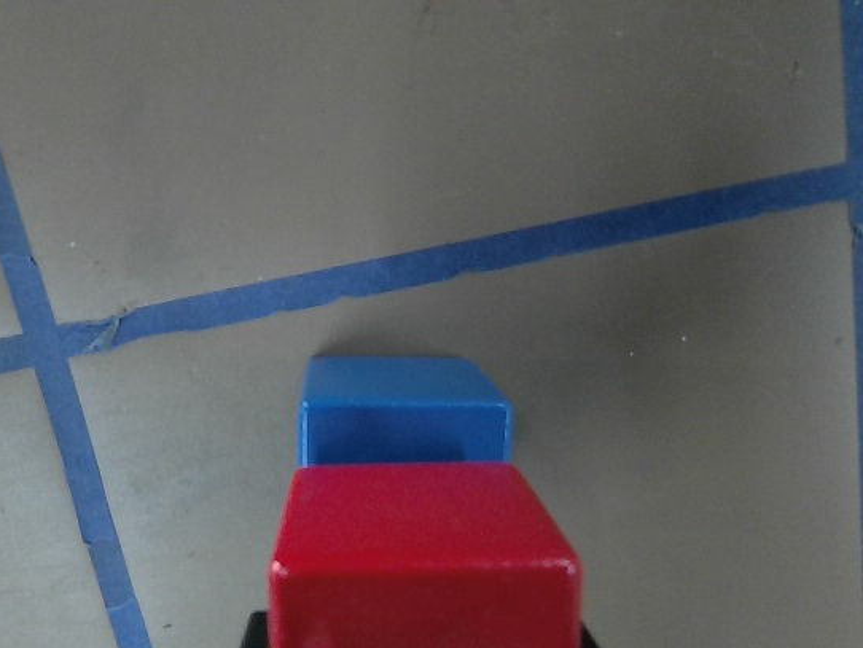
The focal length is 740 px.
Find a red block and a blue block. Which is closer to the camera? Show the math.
Red block: at (425, 588), depth ≈ 12.5 cm
Blue block: at (403, 417), depth ≈ 16.9 cm
Depths: 12.5 < 16.9
Closer: red block
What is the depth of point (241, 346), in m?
0.214
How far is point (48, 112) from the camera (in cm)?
19.8
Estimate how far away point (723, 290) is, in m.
0.214
